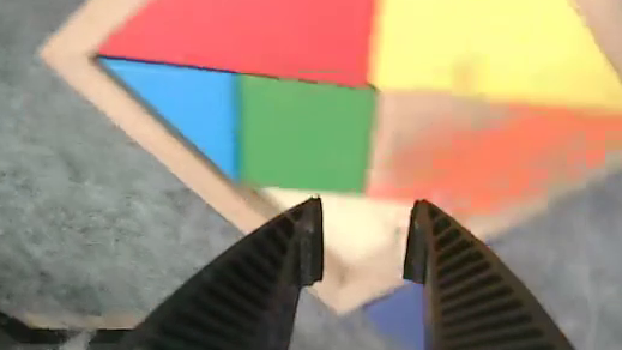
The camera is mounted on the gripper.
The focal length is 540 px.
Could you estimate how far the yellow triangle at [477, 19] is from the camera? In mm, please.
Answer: 134 millimetres
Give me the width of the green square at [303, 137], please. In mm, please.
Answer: 37 millimetres
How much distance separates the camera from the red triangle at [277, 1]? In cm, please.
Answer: 13.5 centimetres
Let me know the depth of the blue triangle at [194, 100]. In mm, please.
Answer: 151 millimetres
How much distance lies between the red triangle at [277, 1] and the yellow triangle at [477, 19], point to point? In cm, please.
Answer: 5.0 centimetres
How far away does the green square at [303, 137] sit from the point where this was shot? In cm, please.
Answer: 15.5 centimetres
